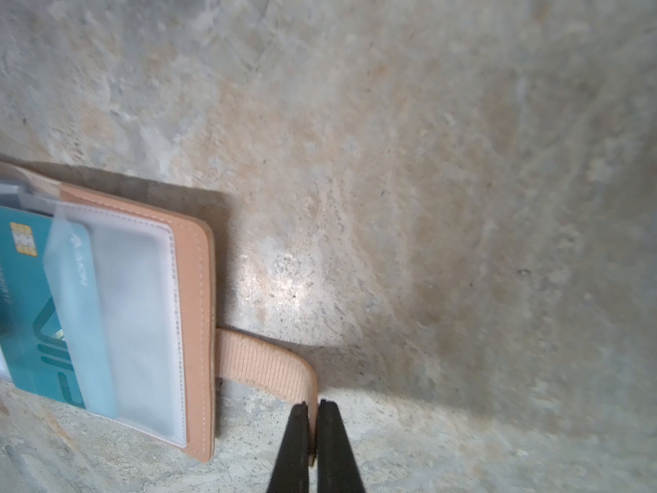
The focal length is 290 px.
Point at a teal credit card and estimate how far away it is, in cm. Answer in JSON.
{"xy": [5, 233], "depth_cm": 11.2}
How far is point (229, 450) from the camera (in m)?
0.134
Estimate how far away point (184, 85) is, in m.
0.083
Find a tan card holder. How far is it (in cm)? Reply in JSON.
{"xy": [219, 352], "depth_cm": 11.4}
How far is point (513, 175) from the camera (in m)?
0.071
